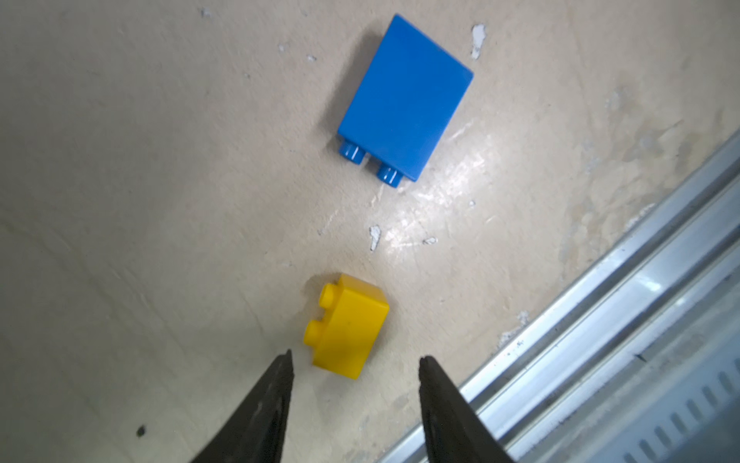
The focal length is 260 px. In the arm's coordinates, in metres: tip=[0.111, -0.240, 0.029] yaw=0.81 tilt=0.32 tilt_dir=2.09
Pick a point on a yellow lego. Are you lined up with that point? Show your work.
Yellow lego: pixel (340, 338)
Going straight down, the gripper lands at: (353, 363)
Error right in the picture ~ -0.005 m
Error up in the picture ~ 0.010 m
Picture right, in the arm's axes = (cos(yaw), sin(yaw)) = (cos(0.81), sin(0.81)) = (0.689, 0.724)
Picture up, in the arm's axes = (-sin(yaw), cos(yaw)) = (-0.724, 0.689)
Move = error right * picture right + error up * picture up = -0.005 * (0.689, 0.724) + 0.010 * (-0.724, 0.689) = (-0.011, 0.003) m
Target = tip + move = (0.111, -0.240) + (-0.011, 0.003) = (0.100, -0.237) m
Distance to move = sqrt((-0.011)**2 + 0.003**2) = 0.011 m
Lined up (within 0.02 m)? 0.011 < 0.02, so yes
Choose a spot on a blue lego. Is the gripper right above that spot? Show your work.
Blue lego: pixel (414, 84)
Going straight down, the gripper lands at: (353, 363)
Error right in the picture ~ 0.019 m
Error up in the picture ~ 0.094 m
Picture right, in the arm's axes = (cos(yaw), sin(yaw)) = (cos(0.81), sin(0.81)) = (0.689, 0.724)
Picture up, in the arm's axes = (-sin(yaw), cos(yaw)) = (-0.724, 0.689)
Move = error right * picture right + error up * picture up = 0.019 * (0.689, 0.724) + 0.094 * (-0.724, 0.689) = (-0.055, 0.079) m
Target = tip + move = (0.111, -0.240) + (-0.055, 0.079) = (0.056, -0.161) m
Distance to move = sqrt((-0.055)**2 + 0.079**2) = 0.096 m
Lined up (within 0.02 m)? 0.096 >= 0.02, so no
